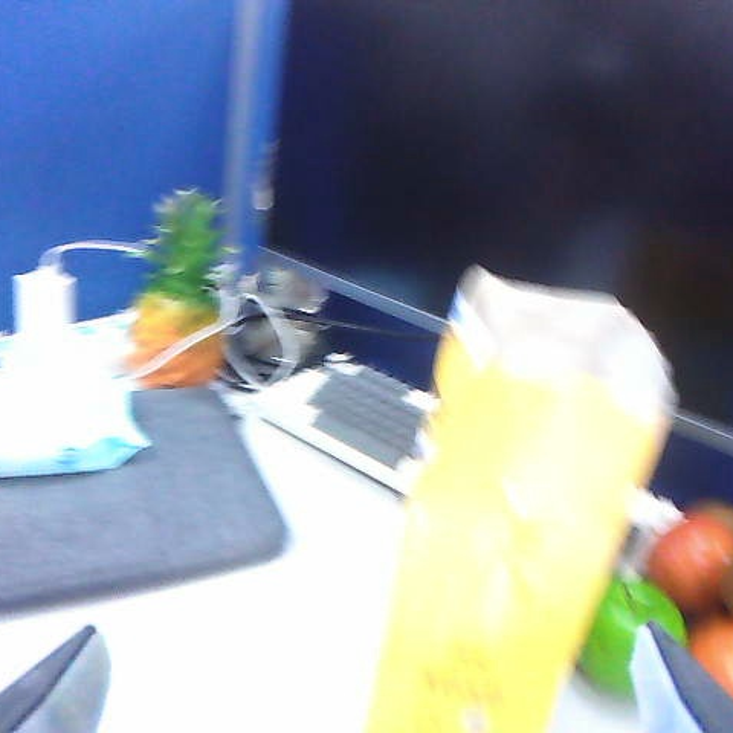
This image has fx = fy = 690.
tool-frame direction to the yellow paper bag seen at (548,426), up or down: Down
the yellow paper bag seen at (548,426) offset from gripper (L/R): Right by 5.5 centimeters
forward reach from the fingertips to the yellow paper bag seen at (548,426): 18.8 centimeters
